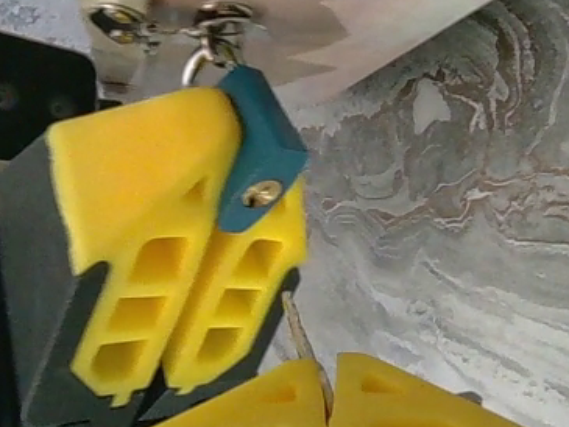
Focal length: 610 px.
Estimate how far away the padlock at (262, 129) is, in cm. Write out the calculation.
Physical size ≈ 2.9 cm
Opposite edges: (261, 219), (263, 74)
Size in pixels = sqrt((263 - 261)^2 + (219 - 74)^2) = 145 px
Depth = focal length * physical size / size in pixels = 610 * 2.9 / 145 = 12.2 cm
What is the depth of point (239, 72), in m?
0.12
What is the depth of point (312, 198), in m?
0.30
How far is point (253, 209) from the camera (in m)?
0.12
